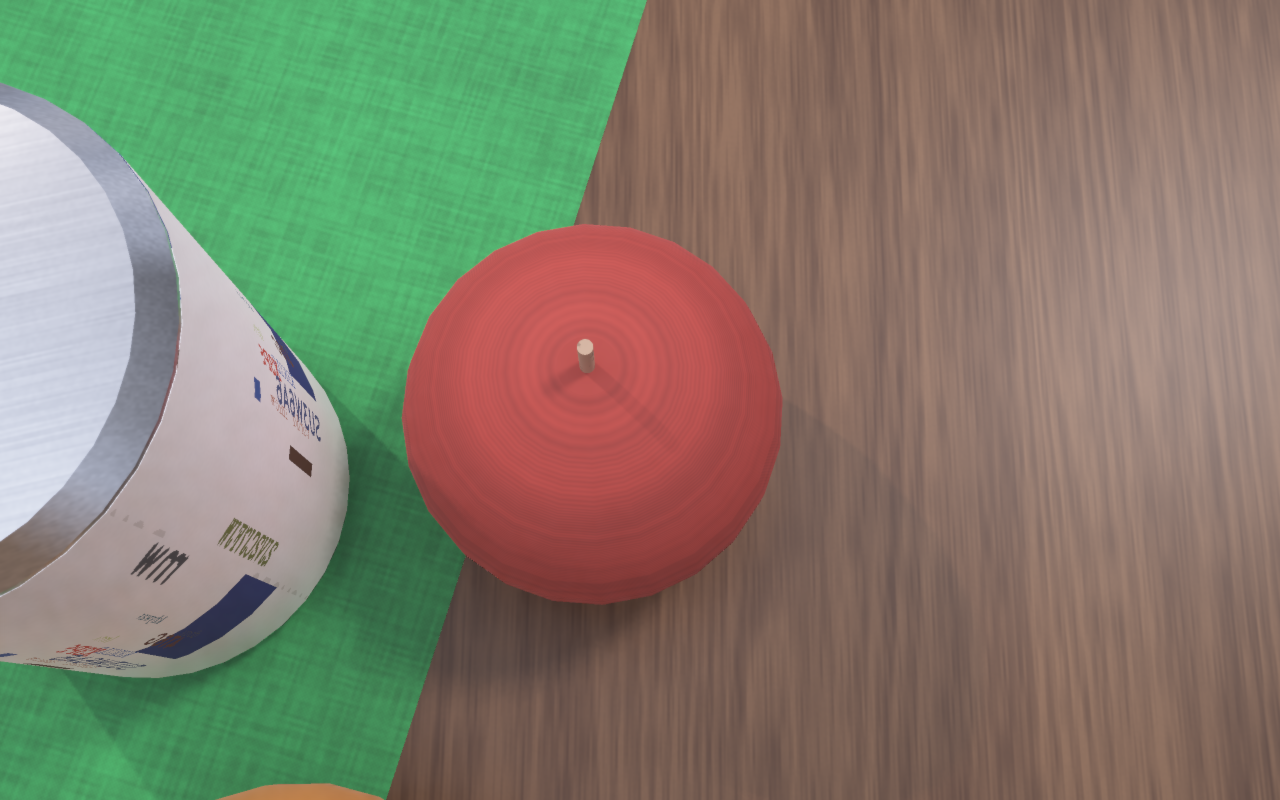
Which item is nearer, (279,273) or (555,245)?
(555,245)

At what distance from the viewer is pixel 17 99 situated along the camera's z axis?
0.17m

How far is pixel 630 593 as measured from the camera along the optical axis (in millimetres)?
225

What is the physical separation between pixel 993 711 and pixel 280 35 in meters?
0.21

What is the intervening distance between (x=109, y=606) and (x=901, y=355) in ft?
0.54

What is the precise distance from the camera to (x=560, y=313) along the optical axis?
8.29 inches

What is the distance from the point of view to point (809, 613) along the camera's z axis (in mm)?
260

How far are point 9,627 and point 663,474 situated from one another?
0.10m

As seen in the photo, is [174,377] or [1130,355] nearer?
[174,377]

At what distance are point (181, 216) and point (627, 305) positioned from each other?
0.401 ft

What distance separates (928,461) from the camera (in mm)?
268

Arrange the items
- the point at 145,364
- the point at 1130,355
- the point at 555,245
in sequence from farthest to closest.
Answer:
the point at 1130,355 → the point at 555,245 → the point at 145,364

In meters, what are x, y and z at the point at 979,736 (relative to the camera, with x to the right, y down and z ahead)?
(0.066, 0.066, 0.254)

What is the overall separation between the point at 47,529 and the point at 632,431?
87 millimetres

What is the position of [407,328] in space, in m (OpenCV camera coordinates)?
(-0.049, -0.015, 0.275)

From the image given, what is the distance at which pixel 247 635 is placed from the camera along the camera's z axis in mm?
243

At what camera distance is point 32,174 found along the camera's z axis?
6.48 inches

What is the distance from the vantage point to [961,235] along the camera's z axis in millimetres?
281

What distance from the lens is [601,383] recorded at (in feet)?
0.68

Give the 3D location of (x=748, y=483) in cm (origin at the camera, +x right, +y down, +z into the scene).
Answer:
(1.8, 1.4, 22.0)

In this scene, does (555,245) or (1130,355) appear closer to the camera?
(555,245)

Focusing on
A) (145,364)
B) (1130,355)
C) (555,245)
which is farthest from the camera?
(1130,355)

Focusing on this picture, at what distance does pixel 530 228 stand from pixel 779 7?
77 millimetres
